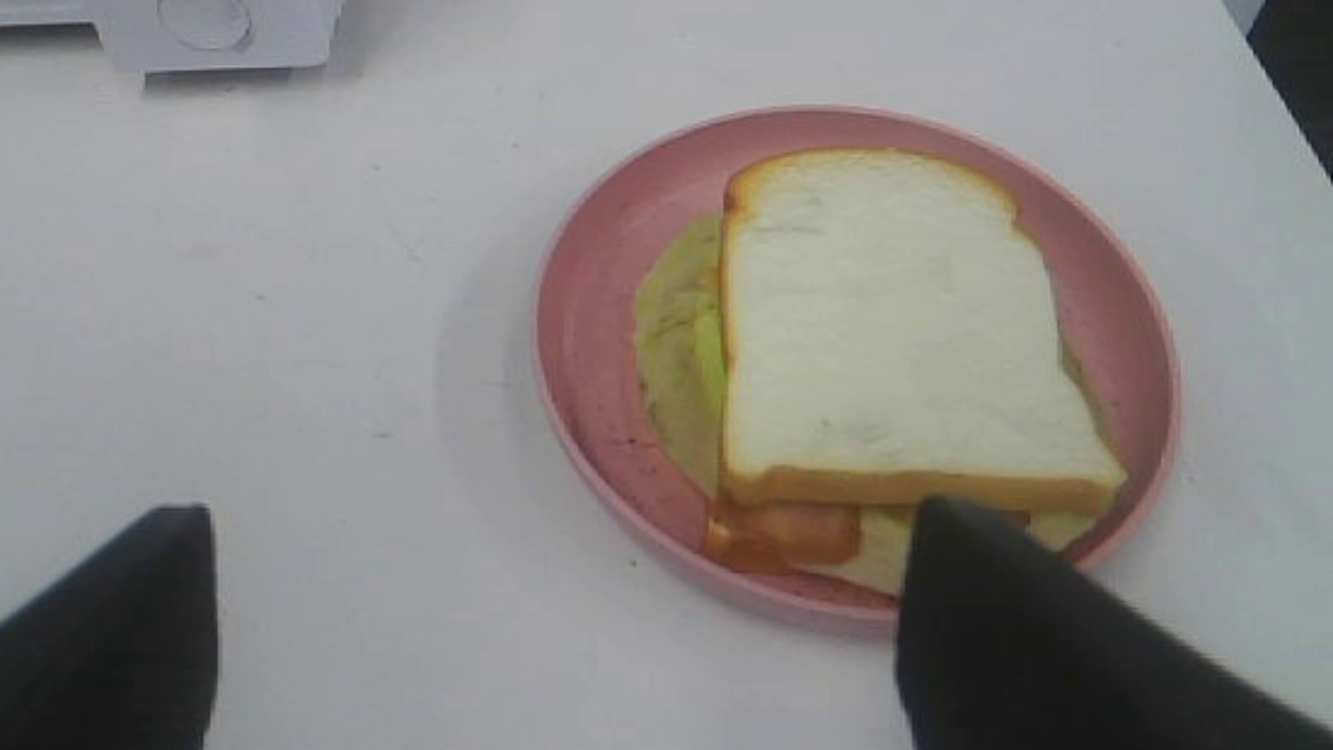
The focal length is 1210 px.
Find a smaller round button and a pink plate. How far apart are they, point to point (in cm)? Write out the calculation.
Smaller round button: at (206, 13), depth ≈ 49.5 cm
Pink plate: at (664, 187), depth ≈ 46.4 cm
Difference across the image ≈ 19.8 cm
Depth difference = 49.5 - 46.4 = 3.1 cm
Distance = √(difference across the image² + depth difference²) = √(19.8² + 3.1²) = 20.0 cm
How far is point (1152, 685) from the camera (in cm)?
8.3
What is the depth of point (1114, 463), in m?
0.35
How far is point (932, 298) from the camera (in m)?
0.38
